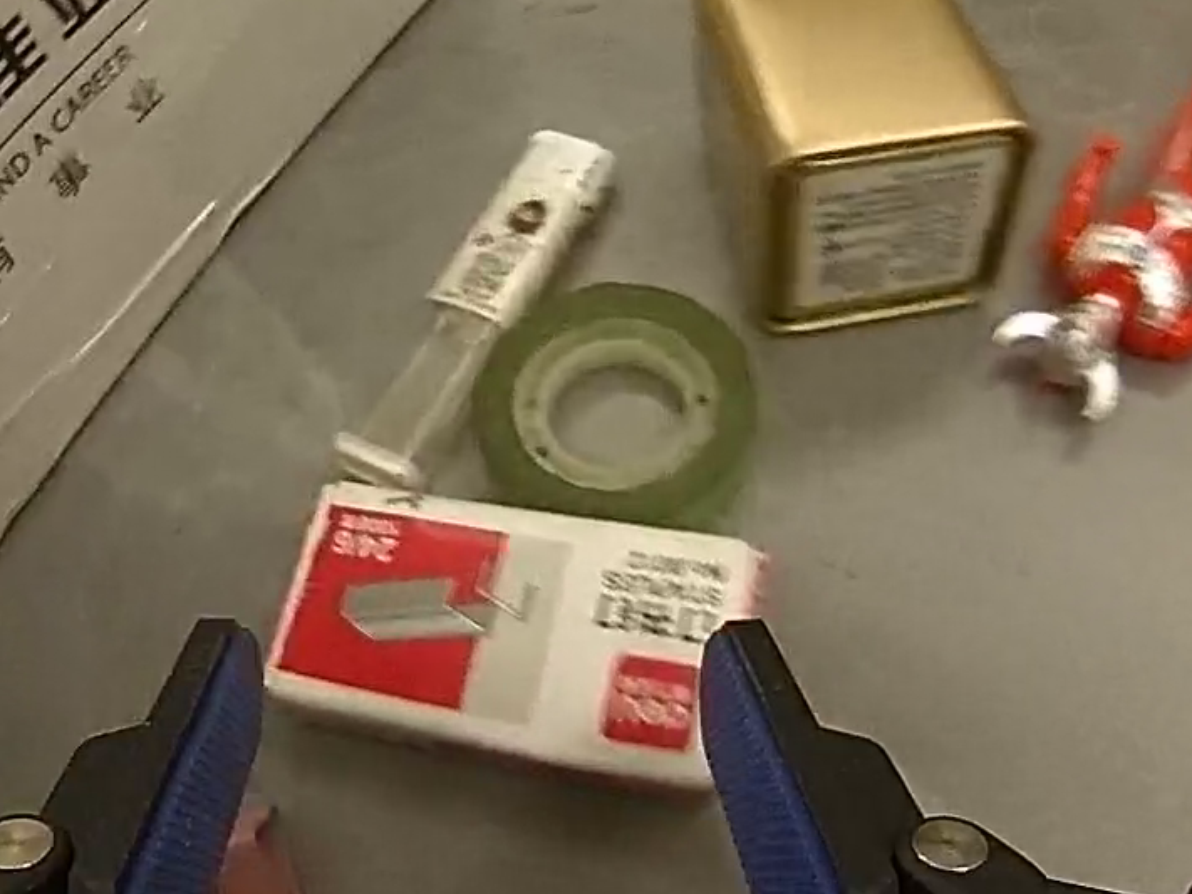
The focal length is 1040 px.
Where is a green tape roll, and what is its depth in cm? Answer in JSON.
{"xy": [654, 334], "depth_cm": 18.1}
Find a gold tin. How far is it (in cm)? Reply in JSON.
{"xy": [869, 145], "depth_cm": 14.4}
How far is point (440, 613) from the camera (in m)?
0.151
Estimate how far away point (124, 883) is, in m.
0.073
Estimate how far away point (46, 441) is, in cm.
19.3
